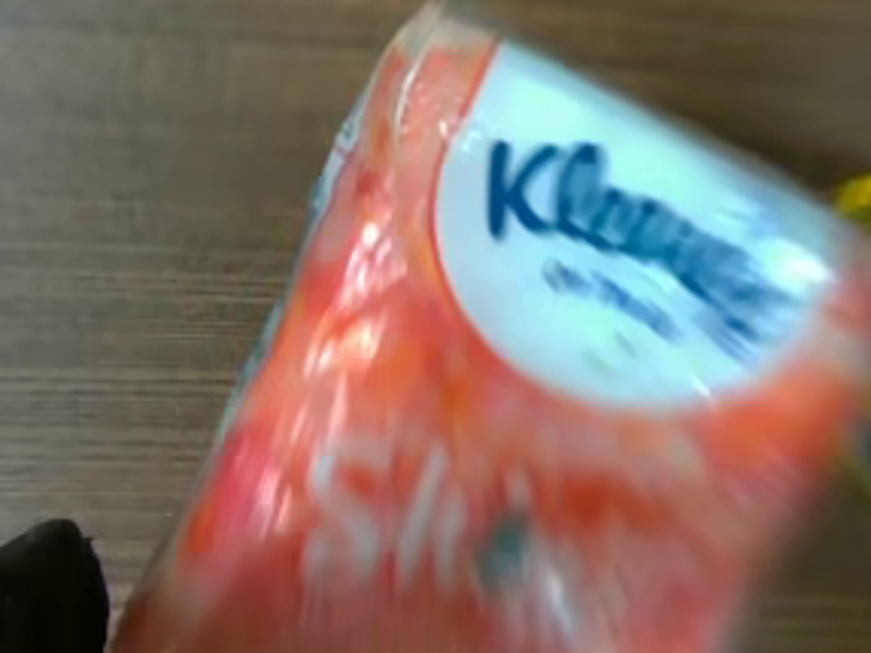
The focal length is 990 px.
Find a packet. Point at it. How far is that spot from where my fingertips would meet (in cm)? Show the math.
Where the fingertips would meet: at (558, 576), depth ≈ 9.5 cm
Packet: at (553, 393), depth ≈ 8.6 cm
Forward = object depth - fingertip depth = 8.6 - 9.5 = -0.9 cm
Right of the fingertips ≈ 0.0 cm
Down from the fingertips ≈ -1.9 cm
Straight-line distance = √(forward² + right² + down²) = √((-0.9)² + 0.0² + (-1.9)²) = 2.1 cm
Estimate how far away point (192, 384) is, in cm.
19.5
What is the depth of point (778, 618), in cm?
21.9
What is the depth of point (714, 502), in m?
0.093
